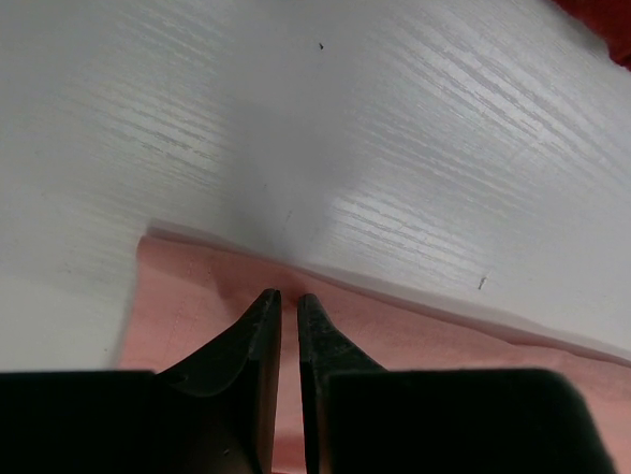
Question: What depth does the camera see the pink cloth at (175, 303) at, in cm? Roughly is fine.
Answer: roughly 16 cm

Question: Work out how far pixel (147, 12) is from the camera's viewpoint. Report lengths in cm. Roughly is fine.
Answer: roughly 11 cm

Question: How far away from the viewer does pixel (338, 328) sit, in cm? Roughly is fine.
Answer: roughly 10 cm

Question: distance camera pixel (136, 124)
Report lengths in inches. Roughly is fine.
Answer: roughly 5 in

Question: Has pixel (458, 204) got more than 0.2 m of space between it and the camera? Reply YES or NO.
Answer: NO

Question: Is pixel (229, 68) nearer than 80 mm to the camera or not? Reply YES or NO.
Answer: NO

